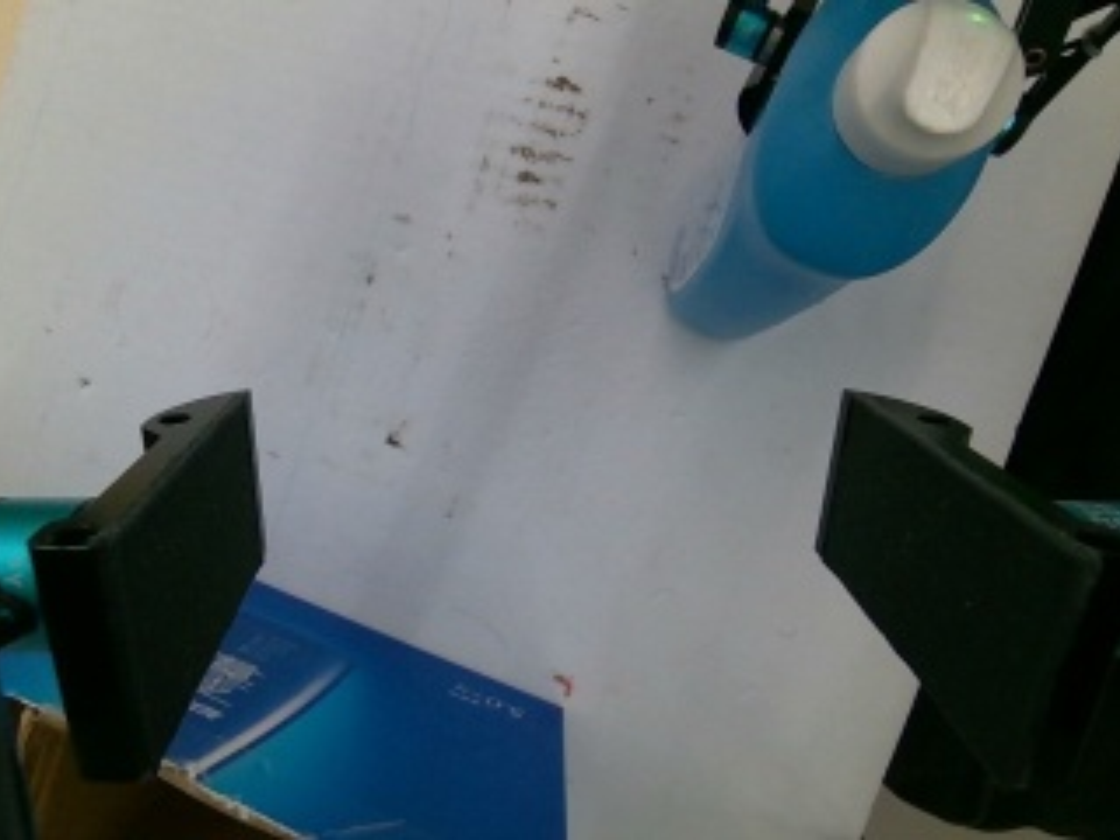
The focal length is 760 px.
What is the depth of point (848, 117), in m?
0.165
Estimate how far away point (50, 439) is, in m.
0.365
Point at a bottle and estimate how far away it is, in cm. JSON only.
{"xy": [887, 117], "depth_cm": 15.6}
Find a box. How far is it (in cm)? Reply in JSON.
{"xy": [348, 740], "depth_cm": 24.2}
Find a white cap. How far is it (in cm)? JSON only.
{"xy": [932, 78], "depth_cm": 14.7}
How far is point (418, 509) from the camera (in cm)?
35.0
